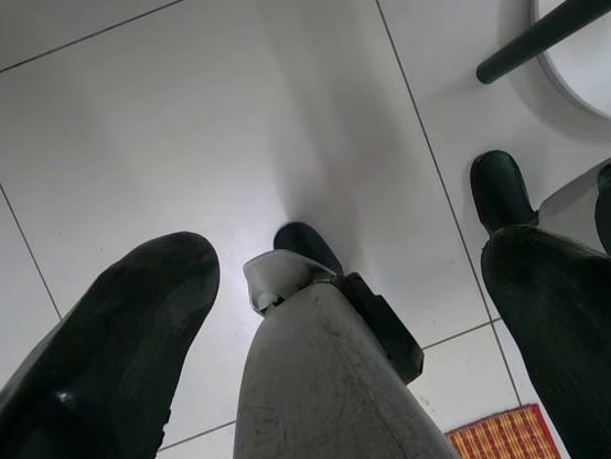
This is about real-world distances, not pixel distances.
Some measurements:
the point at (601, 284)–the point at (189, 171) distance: 0.566 meters.
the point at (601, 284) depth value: 0.067 meters.
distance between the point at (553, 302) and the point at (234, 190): 0.539 meters.
